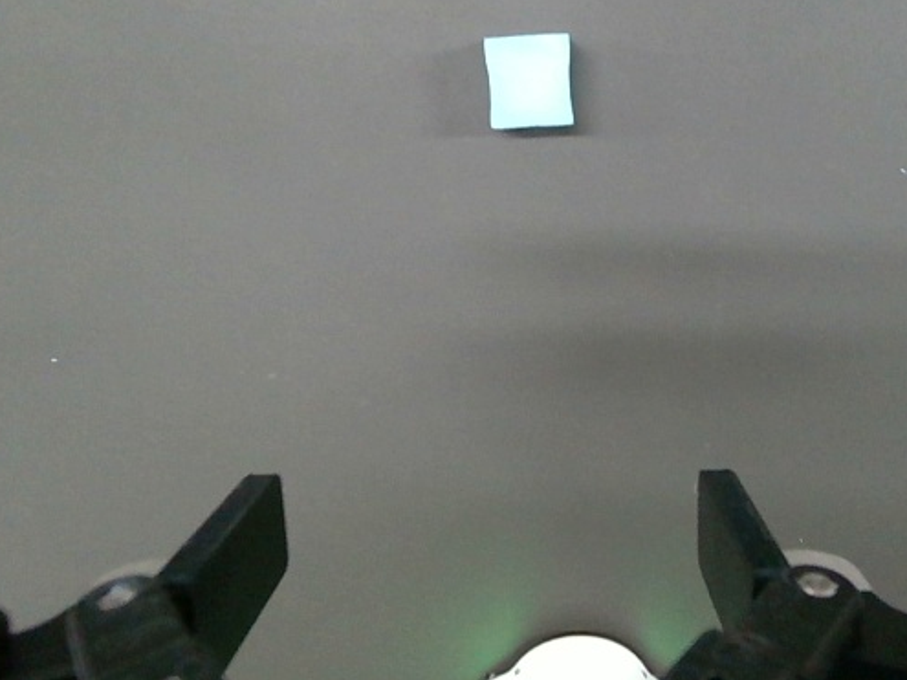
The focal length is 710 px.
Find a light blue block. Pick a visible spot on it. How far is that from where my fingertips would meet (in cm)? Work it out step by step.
Where the fingertips would meet: at (494, 518), depth ≈ 16.4 cm
Light blue block: at (526, 63), depth ≈ 48.2 cm
Forward = object depth − fingertip depth = 48.2 − 16.4 = 31.8 cm
Right of the fingertips ≈ 0.2 cm
Down from the fingertips ≈ -18.9 cm
Distance = √(forward² + right² + down²) = √(31.8² + 0.2² + (-18.9)²) = 37.0 cm
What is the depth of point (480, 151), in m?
0.56
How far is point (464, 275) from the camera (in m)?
0.58
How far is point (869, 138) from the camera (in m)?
0.56
